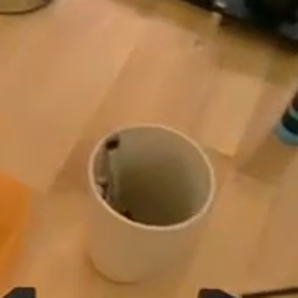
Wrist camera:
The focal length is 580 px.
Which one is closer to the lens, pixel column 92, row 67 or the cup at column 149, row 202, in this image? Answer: It looks like the cup at column 149, row 202 is nearer.
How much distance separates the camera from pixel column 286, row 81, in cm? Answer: Somewhere near 65.9 cm.
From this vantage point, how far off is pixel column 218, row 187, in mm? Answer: Approximately 556 mm.
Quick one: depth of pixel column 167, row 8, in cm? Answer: Pixel column 167, row 8 sits about 69.6 cm away.
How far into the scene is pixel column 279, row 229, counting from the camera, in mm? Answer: Somewhere near 543 mm.
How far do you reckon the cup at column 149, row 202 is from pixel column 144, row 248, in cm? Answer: Straight line: 6.7 cm.
